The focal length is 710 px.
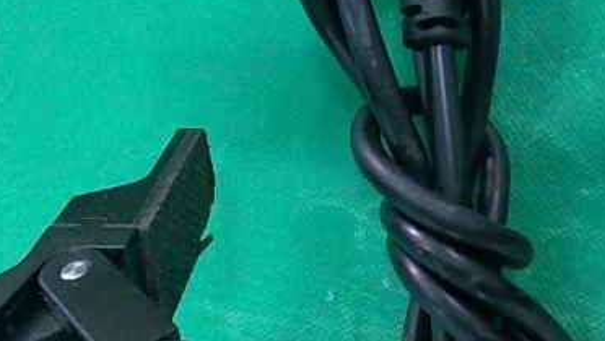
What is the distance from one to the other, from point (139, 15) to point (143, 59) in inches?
0.47

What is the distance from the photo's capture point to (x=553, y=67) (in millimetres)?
163

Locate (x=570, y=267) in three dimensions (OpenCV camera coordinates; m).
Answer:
(0.066, 0.024, 0.169)

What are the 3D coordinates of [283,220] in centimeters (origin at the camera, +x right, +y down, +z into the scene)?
(-0.4, 1.3, 19.1)

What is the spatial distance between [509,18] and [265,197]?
0.078m

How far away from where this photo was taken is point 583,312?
0.170m

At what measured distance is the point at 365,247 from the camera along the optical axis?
184mm

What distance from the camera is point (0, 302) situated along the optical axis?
0.354 feet

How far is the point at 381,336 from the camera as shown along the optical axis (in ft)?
0.618

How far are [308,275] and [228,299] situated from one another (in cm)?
2.4

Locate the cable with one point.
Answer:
(430,67)

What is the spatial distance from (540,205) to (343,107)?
0.055 metres

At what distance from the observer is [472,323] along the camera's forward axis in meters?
0.131

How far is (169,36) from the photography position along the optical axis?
0.640ft

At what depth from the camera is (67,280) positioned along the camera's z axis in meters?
0.109
